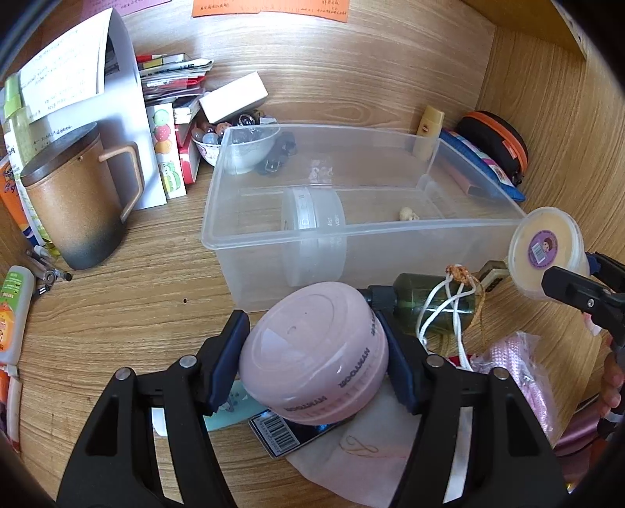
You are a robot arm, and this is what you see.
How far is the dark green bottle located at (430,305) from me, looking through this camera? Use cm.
Along the camera's viewing axis, the dark green bottle located at (430,305) is 13.2 centimeters out.
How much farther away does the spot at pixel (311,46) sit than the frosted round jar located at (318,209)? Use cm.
The depth gap between the frosted round jar located at (318,209) and the farther spot at pixel (311,46) is 10.4 centimeters.
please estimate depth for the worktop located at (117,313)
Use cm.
The worktop located at (117,313) appears at a camera distance of 13.6 centimeters.
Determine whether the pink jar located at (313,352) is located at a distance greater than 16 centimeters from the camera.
No
